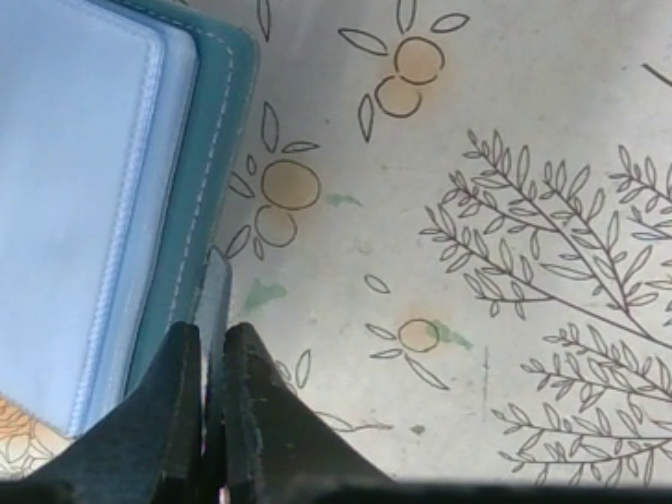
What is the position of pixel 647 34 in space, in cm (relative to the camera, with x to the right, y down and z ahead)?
(5.5, -3.9, 15.3)

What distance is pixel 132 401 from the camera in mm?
100

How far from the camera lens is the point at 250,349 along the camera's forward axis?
12.6 cm

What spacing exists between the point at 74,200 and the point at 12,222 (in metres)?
0.017

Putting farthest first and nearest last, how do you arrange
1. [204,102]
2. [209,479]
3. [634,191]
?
1. [634,191]
2. [204,102]
3. [209,479]

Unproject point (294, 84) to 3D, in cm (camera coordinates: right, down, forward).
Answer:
(-0.9, -3.5, 16.5)

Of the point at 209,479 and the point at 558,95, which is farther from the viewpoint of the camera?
the point at 558,95

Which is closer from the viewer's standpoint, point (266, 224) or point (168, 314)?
point (168, 314)

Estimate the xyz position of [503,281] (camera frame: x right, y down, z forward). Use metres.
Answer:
(0.034, 0.006, 0.172)

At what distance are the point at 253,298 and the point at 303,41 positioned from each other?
58mm

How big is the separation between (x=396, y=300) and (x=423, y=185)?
0.086 ft

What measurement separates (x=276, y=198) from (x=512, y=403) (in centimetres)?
6.8

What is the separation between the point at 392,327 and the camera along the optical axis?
7.04 inches

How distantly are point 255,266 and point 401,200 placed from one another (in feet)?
0.118

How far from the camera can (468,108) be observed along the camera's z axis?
162 mm

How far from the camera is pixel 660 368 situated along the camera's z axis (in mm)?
173

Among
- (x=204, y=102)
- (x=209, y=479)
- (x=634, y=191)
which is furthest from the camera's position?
(x=634, y=191)

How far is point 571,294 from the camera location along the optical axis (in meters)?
0.170

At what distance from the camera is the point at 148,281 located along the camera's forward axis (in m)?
0.149

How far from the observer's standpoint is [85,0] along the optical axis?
5.31 inches

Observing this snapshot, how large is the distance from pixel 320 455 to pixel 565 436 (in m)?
0.109

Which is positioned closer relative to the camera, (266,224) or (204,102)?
(204,102)

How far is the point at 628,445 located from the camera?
7.05 inches
